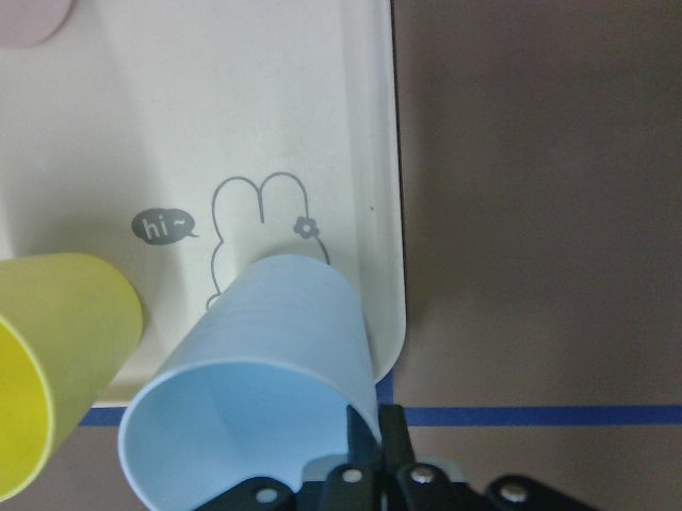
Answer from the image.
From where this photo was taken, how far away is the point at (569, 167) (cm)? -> Depth: 20.4 cm.
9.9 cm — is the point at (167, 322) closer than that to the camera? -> Nope
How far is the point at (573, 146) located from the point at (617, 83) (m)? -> Roughly 0.028 m in a straight line.
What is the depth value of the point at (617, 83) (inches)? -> It's 7.7 in away.
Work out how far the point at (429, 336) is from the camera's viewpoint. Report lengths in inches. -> Close to 8.9 in.
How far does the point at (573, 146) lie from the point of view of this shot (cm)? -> About 20.1 cm from the camera.
